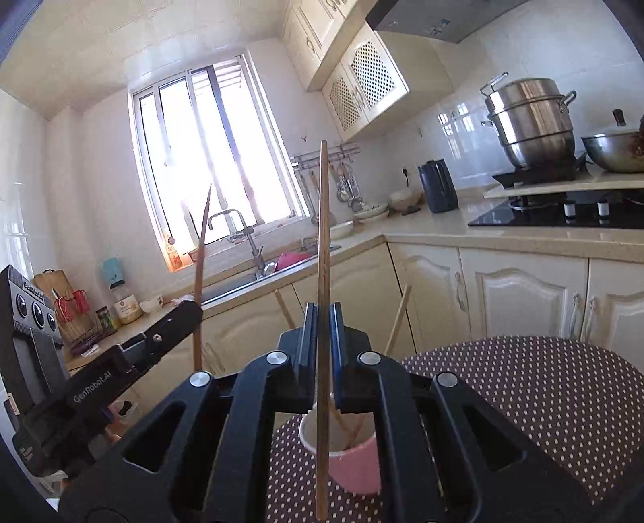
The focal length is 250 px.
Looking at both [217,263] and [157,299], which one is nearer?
[157,299]

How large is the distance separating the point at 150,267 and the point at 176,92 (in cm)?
121.7

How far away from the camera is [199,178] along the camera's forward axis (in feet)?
4.493

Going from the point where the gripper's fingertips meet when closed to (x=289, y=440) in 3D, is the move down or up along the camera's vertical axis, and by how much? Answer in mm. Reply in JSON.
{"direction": "down", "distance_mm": 237}

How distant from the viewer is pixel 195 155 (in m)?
1.349

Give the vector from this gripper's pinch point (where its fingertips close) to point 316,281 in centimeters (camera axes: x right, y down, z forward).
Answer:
(-2.7, 8.8, 79.9)

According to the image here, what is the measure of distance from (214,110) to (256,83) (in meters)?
0.339

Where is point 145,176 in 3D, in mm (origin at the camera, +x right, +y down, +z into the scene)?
(-1109, -453, 1212)

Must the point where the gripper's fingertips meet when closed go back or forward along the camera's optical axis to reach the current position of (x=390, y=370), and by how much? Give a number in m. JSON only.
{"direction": "back", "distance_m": 0.060}

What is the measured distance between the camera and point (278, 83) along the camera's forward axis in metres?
1.371

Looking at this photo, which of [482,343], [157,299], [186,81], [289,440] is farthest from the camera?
[186,81]

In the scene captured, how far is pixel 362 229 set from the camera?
4.151ft

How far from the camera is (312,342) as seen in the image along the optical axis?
86mm

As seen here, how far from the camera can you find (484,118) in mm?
838

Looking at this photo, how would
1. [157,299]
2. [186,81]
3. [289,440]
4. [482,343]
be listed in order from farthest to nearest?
[186,81] → [157,299] → [482,343] → [289,440]

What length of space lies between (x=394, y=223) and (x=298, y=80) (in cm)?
117.0

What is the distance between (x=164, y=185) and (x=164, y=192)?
0.146 ft

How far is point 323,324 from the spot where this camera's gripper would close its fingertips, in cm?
2.2

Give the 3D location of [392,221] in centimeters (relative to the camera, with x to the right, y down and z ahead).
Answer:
(34.3, -13.0, 118.4)

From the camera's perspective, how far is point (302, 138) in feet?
4.740

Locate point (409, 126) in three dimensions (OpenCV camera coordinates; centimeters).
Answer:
(52.5, -74.1, 130.7)

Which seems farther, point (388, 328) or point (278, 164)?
point (278, 164)

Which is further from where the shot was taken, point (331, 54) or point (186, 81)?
point (186, 81)

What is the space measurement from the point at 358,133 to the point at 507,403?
145.1cm

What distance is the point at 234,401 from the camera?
0.176 ft

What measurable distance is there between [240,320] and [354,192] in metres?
1.067

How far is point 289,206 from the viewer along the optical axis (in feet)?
5.067
